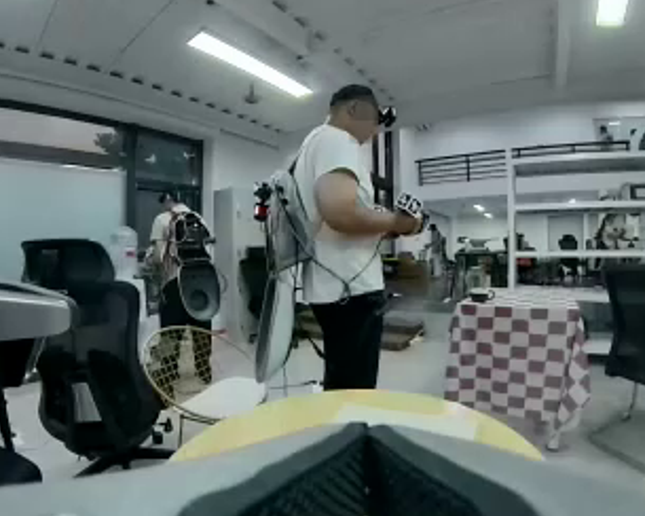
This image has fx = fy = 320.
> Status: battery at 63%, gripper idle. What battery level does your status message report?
My status message reports the battery at 63%.
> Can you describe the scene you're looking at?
You're in a bright indoor workspace with white walls, ceiling strip lights and tall shelving on the right. Two people wearing backpack-like gear with cables are standing in the room, and the nearer one has something over their eyes and a device in their hands. Around them are mesh-backed chairs, a cloth-covered table and a round yellow surface close to you.
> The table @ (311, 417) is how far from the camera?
approx. 601 mm
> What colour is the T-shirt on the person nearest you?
White
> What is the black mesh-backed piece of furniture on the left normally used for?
Sitting on
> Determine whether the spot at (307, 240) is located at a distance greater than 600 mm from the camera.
yes
